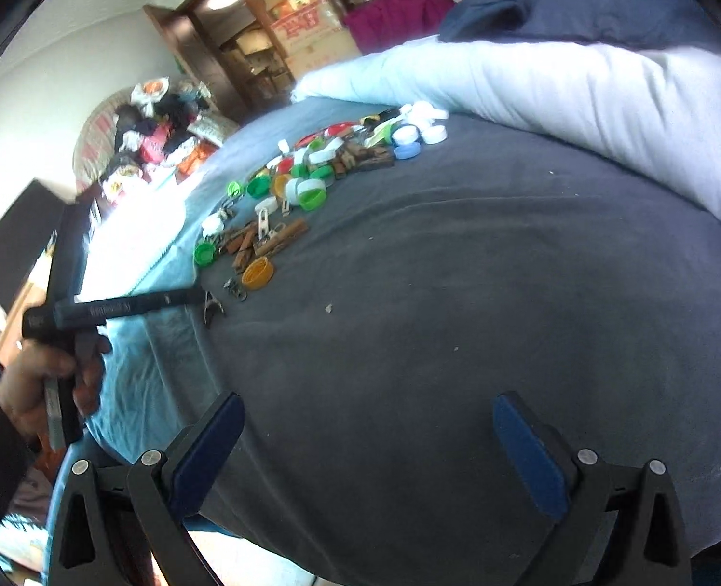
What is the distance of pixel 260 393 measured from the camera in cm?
17.3

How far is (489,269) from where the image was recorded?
161 millimetres

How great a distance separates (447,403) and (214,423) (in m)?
0.097

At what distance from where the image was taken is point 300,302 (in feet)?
0.697

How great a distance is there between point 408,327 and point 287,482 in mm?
107

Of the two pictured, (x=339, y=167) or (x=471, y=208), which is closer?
(x=471, y=208)

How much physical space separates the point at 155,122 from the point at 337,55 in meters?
1.257

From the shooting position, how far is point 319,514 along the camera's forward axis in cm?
11.1

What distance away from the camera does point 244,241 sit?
1.000 ft

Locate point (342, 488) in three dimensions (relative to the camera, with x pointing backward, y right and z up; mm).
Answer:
(-117, -9, -91)

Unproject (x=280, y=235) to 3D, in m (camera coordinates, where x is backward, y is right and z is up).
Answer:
(-0.279, -0.078, 0.056)

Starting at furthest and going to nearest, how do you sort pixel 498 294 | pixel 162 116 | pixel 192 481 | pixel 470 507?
pixel 162 116
pixel 498 294
pixel 470 507
pixel 192 481

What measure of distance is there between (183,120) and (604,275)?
246.6 cm

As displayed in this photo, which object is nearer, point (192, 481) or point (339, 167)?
point (192, 481)

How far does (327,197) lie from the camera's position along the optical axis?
0.314 meters

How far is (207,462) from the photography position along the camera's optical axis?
69 mm

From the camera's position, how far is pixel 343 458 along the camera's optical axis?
0.126 metres

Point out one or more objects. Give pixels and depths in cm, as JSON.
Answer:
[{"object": "clip", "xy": [212, 308], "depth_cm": 26.0}]
